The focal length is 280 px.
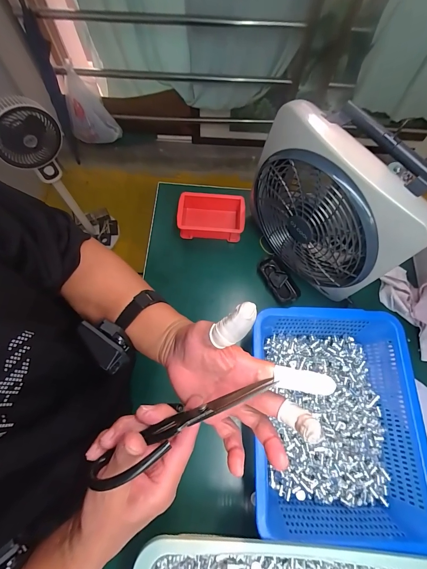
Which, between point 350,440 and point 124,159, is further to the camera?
point 124,159

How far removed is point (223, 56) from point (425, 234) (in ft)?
4.22

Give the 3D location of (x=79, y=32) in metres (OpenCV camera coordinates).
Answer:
(-0.651, -1.228, 1.368)

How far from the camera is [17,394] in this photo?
0.26 meters

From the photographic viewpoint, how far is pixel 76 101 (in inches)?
55.06

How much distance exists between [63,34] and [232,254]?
1.54 m

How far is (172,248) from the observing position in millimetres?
770

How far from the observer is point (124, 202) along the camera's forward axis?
1878 mm

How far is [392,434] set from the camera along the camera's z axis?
1.632ft

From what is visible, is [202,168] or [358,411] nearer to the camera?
[358,411]

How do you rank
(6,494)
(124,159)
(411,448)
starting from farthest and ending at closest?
(124,159)
(411,448)
(6,494)

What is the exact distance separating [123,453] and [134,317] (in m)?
0.14

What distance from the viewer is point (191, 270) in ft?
2.52

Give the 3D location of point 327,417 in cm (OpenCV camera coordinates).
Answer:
(20.7, 24.2, 51.3)

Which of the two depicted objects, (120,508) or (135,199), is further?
(135,199)

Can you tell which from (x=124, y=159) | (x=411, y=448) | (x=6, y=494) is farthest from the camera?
(x=124, y=159)

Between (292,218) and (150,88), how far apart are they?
1310 millimetres

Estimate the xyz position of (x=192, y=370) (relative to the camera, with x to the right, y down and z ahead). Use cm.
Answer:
(-2.2, 9.0, 29.5)

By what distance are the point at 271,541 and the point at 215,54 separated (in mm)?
1607

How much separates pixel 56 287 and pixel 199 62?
1.40m

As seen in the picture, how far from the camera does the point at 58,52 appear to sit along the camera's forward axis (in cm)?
127.0

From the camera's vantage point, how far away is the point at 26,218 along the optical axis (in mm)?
292

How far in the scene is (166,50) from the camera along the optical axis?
4.171 ft
